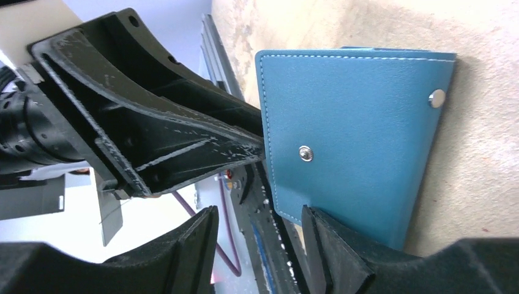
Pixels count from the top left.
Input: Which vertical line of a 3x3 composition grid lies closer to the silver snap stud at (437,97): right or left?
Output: right
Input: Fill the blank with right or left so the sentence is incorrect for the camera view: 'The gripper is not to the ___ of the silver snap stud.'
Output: left
